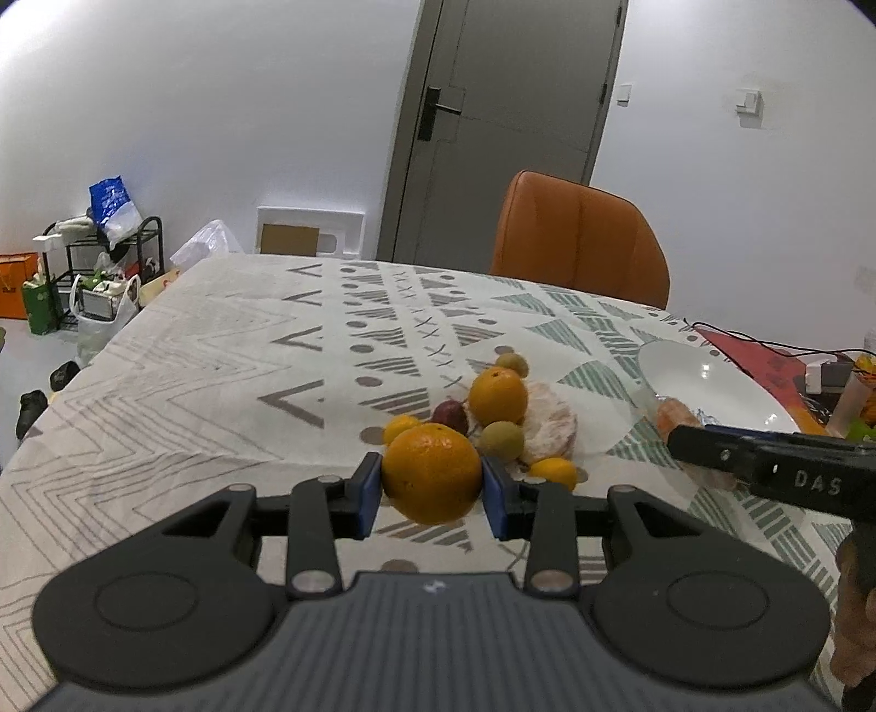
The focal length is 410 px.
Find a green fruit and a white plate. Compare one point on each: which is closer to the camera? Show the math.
Green fruit: at (500, 441), depth ~ 23.9 cm
White plate: at (683, 372), depth ~ 37.4 cm
Compare the depths: 23.9 < 37.4
Answer: green fruit
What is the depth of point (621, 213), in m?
0.835
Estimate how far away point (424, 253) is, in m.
1.736
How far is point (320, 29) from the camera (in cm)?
114.6
